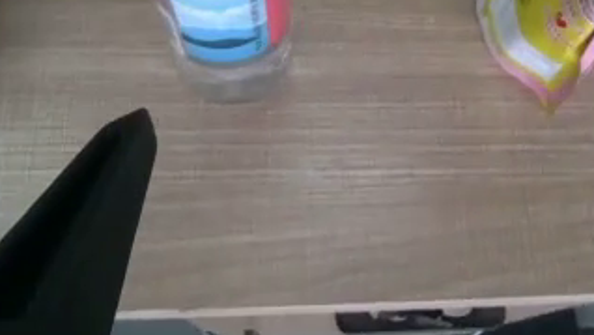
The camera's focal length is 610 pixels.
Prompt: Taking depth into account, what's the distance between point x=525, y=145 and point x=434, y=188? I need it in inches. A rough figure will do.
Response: 2 inches

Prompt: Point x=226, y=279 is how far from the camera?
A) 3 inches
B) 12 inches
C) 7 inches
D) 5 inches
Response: B)

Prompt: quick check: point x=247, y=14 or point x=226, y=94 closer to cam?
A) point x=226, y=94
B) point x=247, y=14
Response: B)

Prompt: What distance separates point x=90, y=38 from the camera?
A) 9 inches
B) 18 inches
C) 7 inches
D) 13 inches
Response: D)

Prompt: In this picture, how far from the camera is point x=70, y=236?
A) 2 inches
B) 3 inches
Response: B)

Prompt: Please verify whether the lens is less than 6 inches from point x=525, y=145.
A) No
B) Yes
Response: A)

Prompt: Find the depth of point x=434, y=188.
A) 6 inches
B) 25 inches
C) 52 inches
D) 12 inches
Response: D)

